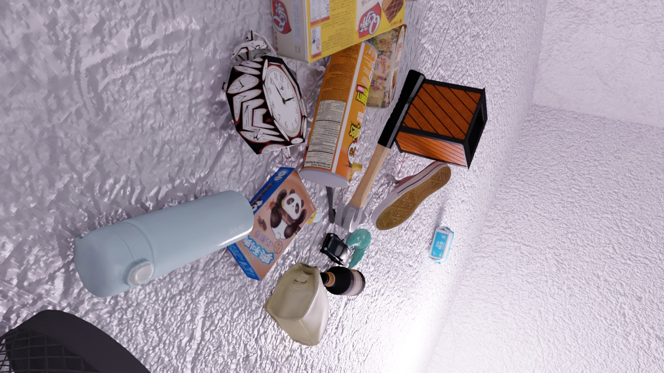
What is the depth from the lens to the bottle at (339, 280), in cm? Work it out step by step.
Opposite edges: (321, 277), (365, 281)
True size across the line of sight ≈ 9.2 cm
Size in the image = √((365 - 321)² + (281 - 277)²) = 44 px
Focal length ≈ 480 px
Depth = focal length × true size / size in the image = 480 × 9.2 / 44 = 100.4 cm
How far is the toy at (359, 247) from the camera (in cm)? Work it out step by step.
Opposite edges: (369, 231), (348, 267)
True size across the line of sight ≈ 9.3 cm
Size in the image = √((369 - 348)² + (267 - 231)²) = 42 px
Depth = focal length × true size / size in the image = 480 × 9.3 / 42 = 106.3 cm
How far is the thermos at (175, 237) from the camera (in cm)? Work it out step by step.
Opposite edges: (76, 271), (253, 212)
True size across the line of sight ≈ 19.9 cm
Size in the image = √((253 - 76)² + (271 - 212)²) = 187 px
Depth = focal length × true size / size in the image = 480 × 19.9 / 187 = 51.1 cm
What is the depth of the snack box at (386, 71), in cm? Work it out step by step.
Opposite edges: (390, 29), (376, 108)
True size across the line of sight ≈ 14.4 cm
Size in the image = √((390 - 376)² + (108 - 29)²) = 80 px
Depth = focal length × true size / size in the image = 480 × 14.4 / 80 = 86.4 cm
